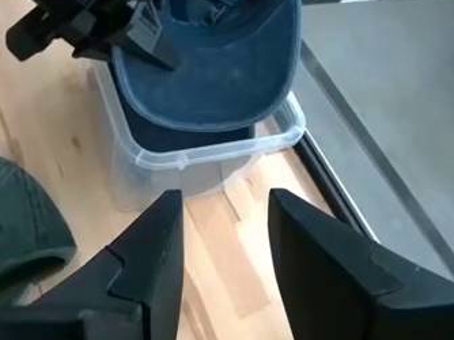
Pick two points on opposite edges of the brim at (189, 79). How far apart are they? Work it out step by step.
Actual size ≈ 15.0 cm
Endpoints: (124, 98), (299, 47)
Size in the image = sqrt((299 - 124)^2 + (98 - 47)^2) = 182 px
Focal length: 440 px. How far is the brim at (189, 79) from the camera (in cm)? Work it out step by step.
Depth = focal length * actual size / size in the image = 440 * 15.0 / 182 = 36.3 cm
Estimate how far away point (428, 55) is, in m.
2.427
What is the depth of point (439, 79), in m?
2.333
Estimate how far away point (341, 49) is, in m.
2.220
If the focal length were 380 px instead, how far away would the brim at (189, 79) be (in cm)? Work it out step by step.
Depth = focal length * actual size / size in the image = 380 * 15.0 / 182 = 31.3 cm
